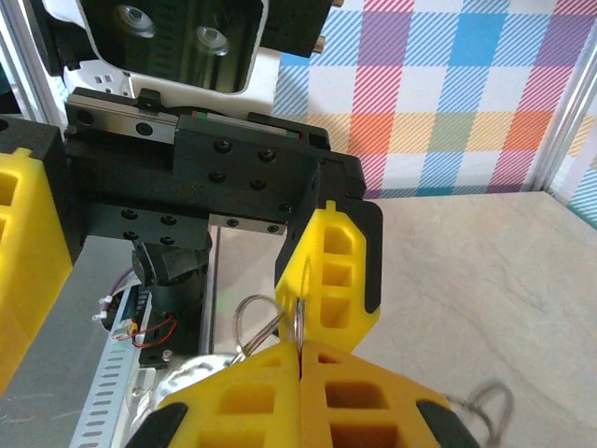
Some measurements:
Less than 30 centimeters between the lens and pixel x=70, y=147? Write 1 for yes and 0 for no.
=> 1
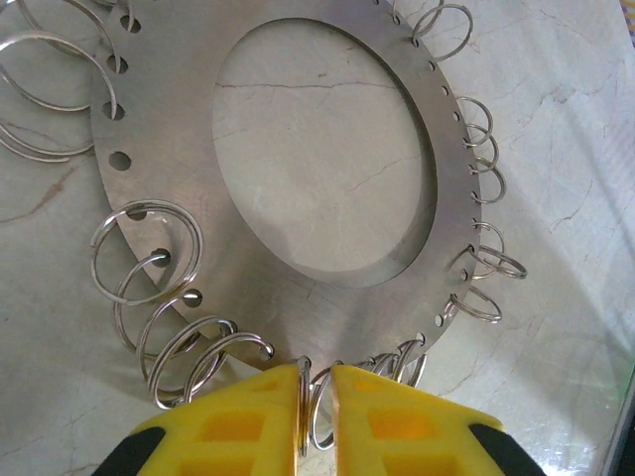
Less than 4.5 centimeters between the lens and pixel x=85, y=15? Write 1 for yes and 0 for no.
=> 0
